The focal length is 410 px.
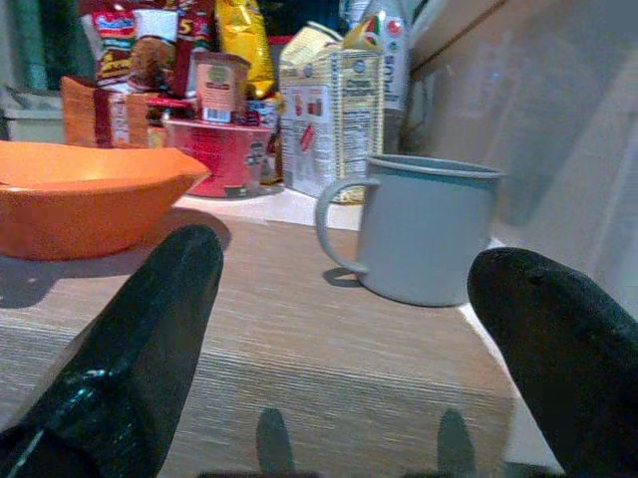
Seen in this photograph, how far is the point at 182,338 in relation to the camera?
75 mm

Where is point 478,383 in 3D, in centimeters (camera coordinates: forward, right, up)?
(17.0, 6.7, -6.3)

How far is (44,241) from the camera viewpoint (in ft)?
0.73

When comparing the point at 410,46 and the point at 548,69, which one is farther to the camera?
the point at 410,46

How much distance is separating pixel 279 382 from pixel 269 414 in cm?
1.7

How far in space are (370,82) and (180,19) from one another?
0.28m

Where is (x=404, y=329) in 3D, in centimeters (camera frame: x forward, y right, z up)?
(20.8, 4.3, -4.9)

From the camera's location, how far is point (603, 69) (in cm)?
17.6

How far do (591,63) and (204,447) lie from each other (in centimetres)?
25.1

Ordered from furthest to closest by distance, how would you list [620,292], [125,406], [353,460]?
[353,460]
[620,292]
[125,406]

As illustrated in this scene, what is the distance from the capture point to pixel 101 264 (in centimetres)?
24.8

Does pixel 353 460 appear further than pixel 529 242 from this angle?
No

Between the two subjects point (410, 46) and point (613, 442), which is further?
point (410, 46)

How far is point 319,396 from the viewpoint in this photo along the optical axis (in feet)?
0.56

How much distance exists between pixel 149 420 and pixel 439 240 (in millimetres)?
185

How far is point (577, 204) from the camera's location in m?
0.18

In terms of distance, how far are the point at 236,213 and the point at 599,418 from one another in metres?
0.37

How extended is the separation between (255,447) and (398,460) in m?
0.06

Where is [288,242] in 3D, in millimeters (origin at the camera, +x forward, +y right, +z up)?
(328, -26, -7)

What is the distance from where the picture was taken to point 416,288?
0.23 meters

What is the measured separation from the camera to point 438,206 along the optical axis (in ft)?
0.70

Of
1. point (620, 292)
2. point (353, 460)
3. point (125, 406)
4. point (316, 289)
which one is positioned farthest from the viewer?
point (316, 289)

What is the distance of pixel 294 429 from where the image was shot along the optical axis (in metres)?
0.18
